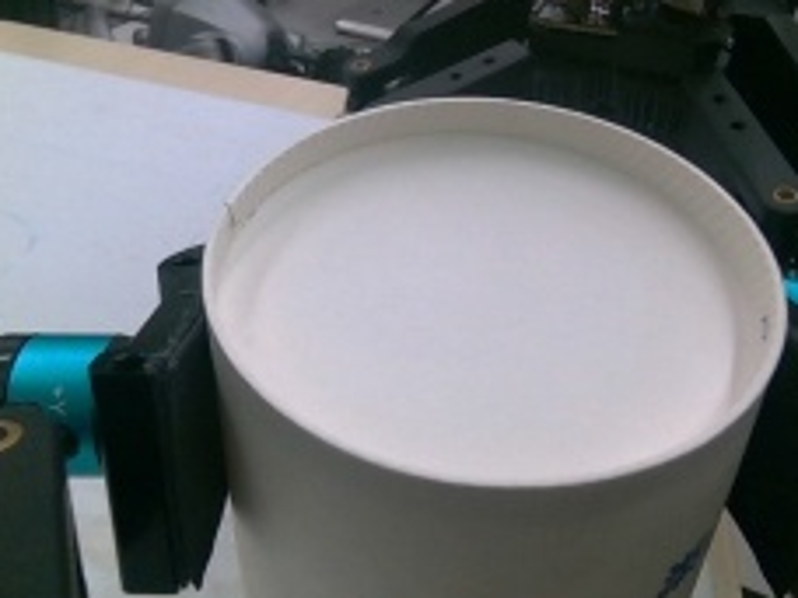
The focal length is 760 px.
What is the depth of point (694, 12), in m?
0.18
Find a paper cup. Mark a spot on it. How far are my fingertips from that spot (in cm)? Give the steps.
Where the fingertips would meet: at (457, 336), depth ≈ 11.4 cm
Paper cup: at (498, 288), depth ≈ 8.8 cm
Forward = object depth − fingertip depth = 8.8 − 11.4 = -2.6 cm
Right of the fingertips ≈ 0.3 cm
Down from the fingertips ≈ -0.7 cm
Straight-line distance = √(forward² + right² + down²) = √((-2.6)² + 0.3² + (-0.7)²) = 2.7 cm
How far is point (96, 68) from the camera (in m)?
0.57
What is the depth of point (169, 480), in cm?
7.8
